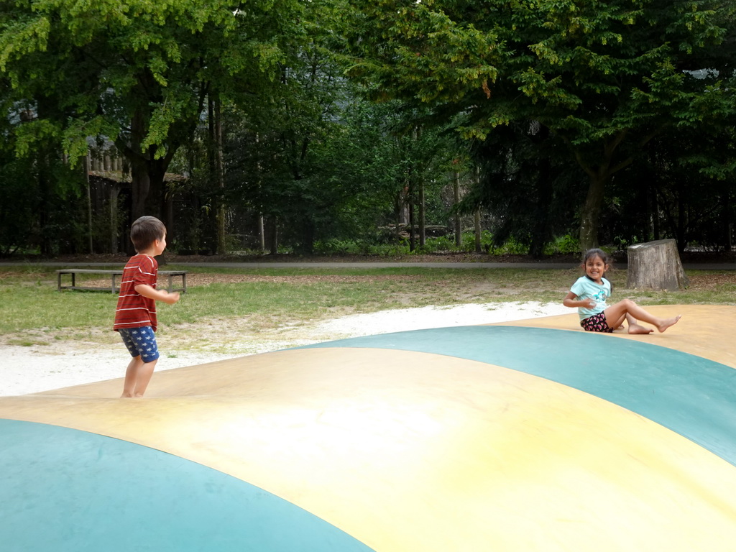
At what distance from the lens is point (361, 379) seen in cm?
254

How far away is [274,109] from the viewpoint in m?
21.7

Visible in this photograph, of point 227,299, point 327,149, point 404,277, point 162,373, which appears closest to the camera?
point 162,373

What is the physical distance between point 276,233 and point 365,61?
11993 mm

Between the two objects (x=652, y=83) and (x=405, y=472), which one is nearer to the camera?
(x=405, y=472)

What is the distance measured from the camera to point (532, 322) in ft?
14.7

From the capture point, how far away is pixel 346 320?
401 inches

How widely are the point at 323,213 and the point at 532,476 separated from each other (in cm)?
2184

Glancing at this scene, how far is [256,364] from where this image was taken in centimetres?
322

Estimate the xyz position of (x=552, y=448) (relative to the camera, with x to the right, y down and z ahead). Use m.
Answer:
(0.55, 0.51, 2.18)

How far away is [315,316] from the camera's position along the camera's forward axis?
1077 centimetres

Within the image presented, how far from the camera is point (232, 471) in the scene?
5.75 ft

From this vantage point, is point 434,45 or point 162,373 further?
point 434,45

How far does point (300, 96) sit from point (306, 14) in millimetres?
3410

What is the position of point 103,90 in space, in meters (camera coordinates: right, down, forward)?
(-6.43, -4.51, 17.83)

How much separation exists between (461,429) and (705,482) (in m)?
0.91

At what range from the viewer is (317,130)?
24.0 meters

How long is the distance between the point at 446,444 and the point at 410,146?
74.2 ft

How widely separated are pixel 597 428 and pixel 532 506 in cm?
63

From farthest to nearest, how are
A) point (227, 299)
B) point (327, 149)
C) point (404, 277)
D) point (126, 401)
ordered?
1. point (327, 149)
2. point (404, 277)
3. point (227, 299)
4. point (126, 401)

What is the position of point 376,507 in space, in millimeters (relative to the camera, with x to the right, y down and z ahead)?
(21, 548, 1737)

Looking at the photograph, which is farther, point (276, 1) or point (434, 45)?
point (276, 1)

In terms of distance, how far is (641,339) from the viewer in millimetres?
3678
